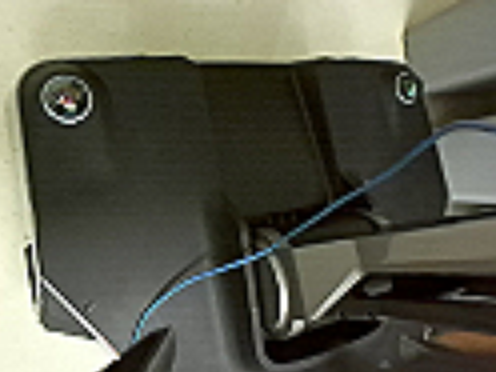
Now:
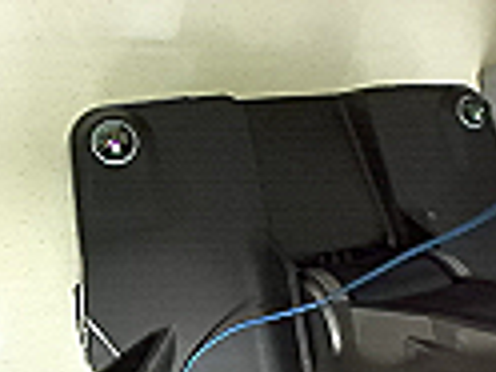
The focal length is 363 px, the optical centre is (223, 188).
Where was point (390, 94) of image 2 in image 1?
[337, 67]
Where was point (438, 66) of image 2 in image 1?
[380, 42]
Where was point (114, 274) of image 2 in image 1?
[68, 233]
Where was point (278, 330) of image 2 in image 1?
[226, 281]
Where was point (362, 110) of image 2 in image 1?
[311, 80]
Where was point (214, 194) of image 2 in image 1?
[170, 155]
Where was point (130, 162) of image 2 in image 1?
[83, 120]
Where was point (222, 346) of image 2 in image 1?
[177, 297]
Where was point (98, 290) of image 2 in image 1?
[51, 251]
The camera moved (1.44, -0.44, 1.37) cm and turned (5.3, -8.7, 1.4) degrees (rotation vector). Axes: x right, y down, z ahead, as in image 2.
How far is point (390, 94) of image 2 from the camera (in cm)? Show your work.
In image 1: (337, 67)
Lens distortion: small
With the camera's turn undone = (337, 67) rotated by (-5.3, 8.7, -1.4) degrees = (394, 94)
Disparity in x = 394 - 390 = 4 px, too small to triangulate
Depth ≈ 54.6 cm
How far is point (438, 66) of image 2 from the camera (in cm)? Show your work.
In image 1: (380, 42)
Lens distortion: small
With the camera's turn undone = (380, 42) rotated by (-5.3, 8.7, -1.4) degrees = (440, 65)
Disparity in x = 440 - 438 = 2 px, too small to triangulate
Depth ≈ 94.1 cm
